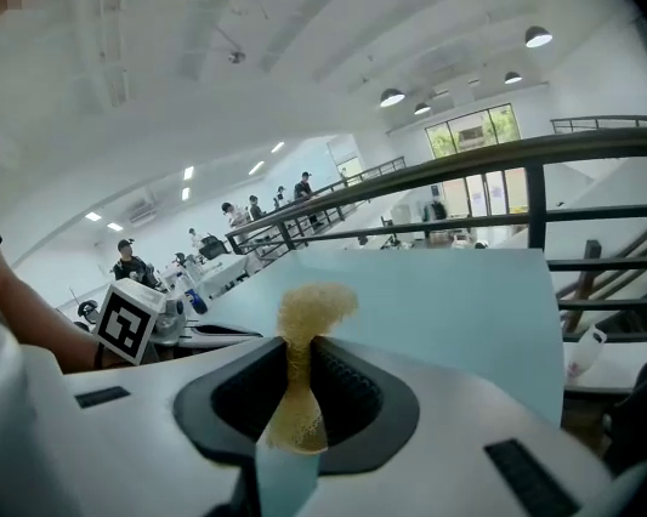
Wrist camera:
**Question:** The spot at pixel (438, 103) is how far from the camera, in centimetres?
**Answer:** Looks like 434.7 centimetres.

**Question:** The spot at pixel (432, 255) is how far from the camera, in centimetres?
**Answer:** Looks like 57.5 centimetres.

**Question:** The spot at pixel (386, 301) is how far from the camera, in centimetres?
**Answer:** Looks like 48.4 centimetres.

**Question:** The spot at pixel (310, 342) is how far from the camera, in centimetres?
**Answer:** Looks like 10.3 centimetres.

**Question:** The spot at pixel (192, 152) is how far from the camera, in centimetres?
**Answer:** Looks like 213.1 centimetres.

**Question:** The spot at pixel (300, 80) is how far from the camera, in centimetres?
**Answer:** Looks like 305.5 centimetres.

